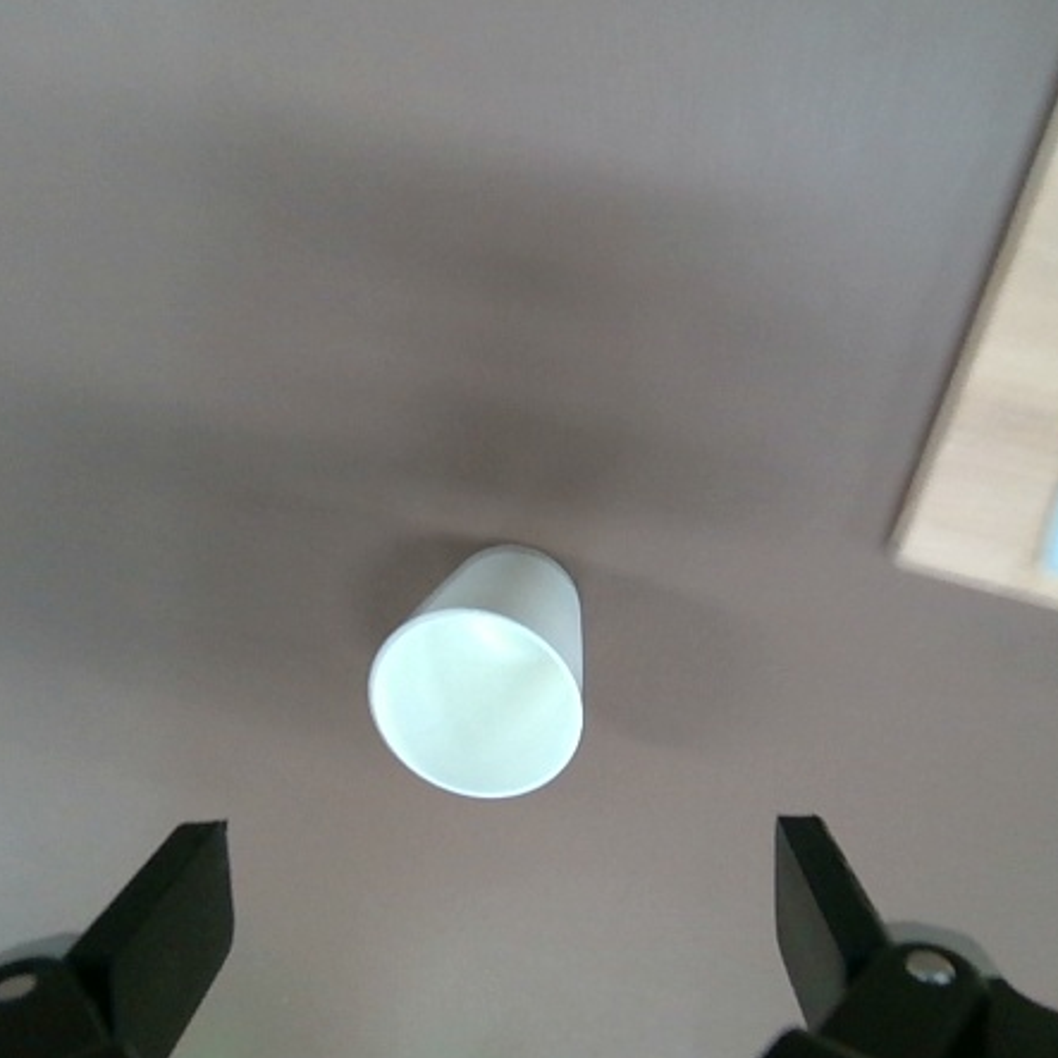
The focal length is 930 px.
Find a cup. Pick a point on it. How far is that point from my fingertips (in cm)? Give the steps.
Where the fingertips would meet: at (503, 832), depth ~ 16.4 cm
Cup: at (476, 677), depth ~ 38.8 cm
Ahead = object depth - fingertip depth = 38.8 - 16.4 = 22.4 cm
Right of the fingertips ~ -2.6 cm
Down from the fingertips ~ 1.6 cm
Total distance = sqrt(ahead**2 + right**2 + down**2) = sqrt(22.4**2 + (-2.6)**2 + 1.6**2) = 22.6 cm
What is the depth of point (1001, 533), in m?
0.351
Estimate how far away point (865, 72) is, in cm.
31.3
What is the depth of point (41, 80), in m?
0.350
